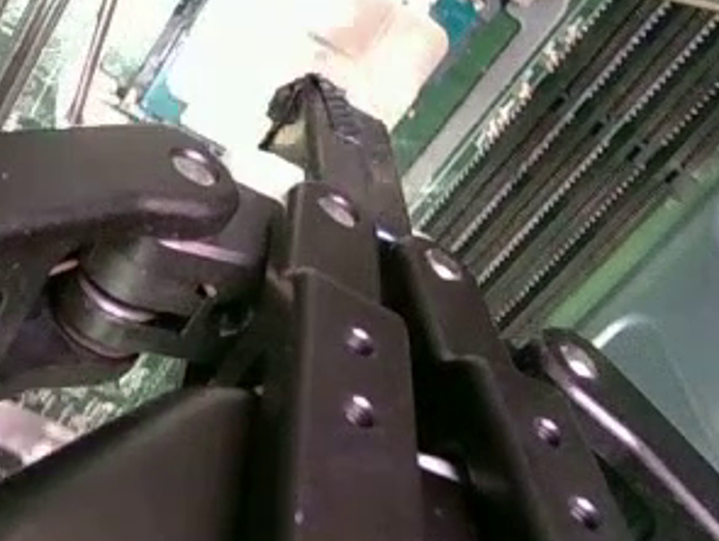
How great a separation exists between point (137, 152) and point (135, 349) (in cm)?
2.3

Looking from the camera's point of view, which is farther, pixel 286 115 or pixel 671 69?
pixel 671 69

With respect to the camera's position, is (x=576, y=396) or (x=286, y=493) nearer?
(x=286, y=493)

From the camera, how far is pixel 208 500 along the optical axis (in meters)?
0.078

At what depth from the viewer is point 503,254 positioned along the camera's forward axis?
0.219 meters

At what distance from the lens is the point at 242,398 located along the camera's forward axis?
91 mm

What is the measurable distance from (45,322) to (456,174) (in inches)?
4.56

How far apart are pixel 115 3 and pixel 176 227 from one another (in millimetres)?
83

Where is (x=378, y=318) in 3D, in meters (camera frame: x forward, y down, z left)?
(0.103, 0.005, -0.002)

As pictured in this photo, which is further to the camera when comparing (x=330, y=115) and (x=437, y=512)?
(x=330, y=115)

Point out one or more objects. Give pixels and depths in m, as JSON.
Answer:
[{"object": "cpu", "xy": [318, 30], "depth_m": 0.179}]

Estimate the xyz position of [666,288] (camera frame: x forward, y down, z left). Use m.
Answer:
(0.217, 0.004, -0.066)

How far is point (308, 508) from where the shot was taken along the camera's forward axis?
0.236 feet

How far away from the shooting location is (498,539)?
3.54 inches

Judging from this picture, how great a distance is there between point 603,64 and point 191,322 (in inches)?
4.40

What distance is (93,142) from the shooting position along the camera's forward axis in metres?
0.107

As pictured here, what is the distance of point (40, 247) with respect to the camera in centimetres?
9.5

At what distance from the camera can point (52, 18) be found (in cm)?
18.0
